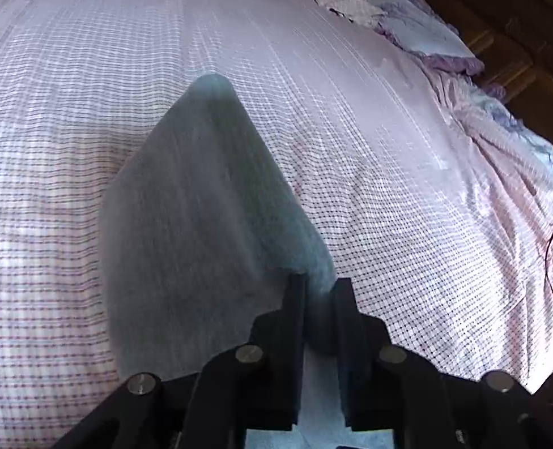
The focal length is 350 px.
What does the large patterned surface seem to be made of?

Woven fabric

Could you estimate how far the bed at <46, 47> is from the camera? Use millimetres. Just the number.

325

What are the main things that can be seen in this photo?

A grey cloth, a finely checked sheet, black gripper jaws and some rumpled fabric in the top right corner.

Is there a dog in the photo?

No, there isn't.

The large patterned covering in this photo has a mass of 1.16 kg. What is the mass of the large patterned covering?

Its mass is 1.16 kg.

